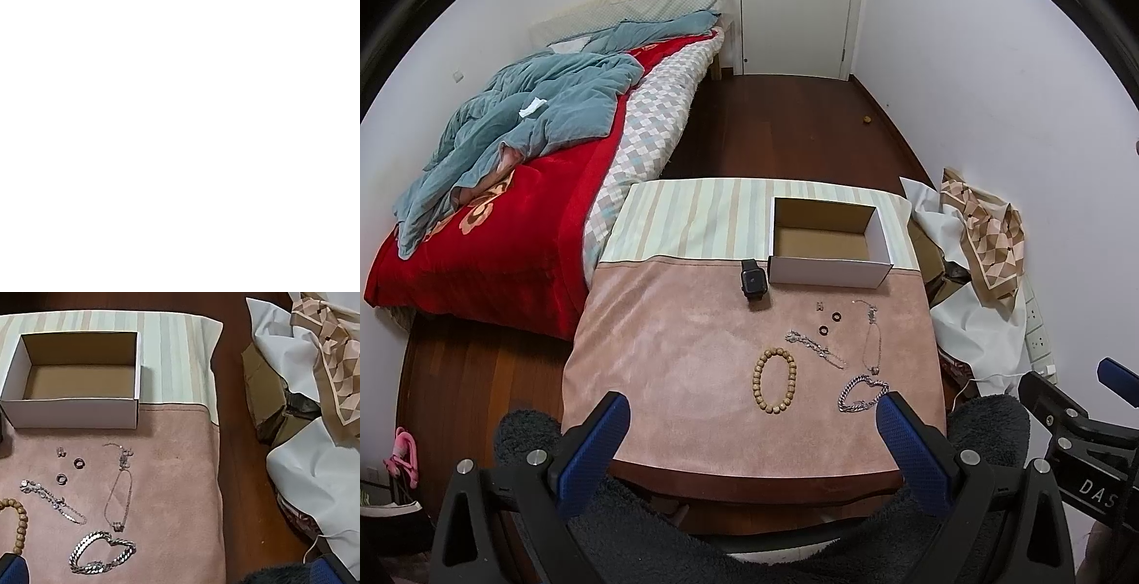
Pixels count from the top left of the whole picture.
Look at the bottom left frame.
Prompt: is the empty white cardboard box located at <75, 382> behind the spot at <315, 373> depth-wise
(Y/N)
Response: N

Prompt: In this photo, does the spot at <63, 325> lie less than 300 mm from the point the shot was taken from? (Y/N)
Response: N

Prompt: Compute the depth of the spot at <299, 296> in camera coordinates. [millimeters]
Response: 1177 mm

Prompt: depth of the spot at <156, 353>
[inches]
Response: 20.6 in

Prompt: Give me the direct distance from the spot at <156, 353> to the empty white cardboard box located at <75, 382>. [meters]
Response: 0.136 m

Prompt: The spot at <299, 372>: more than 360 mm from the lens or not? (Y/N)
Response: Y

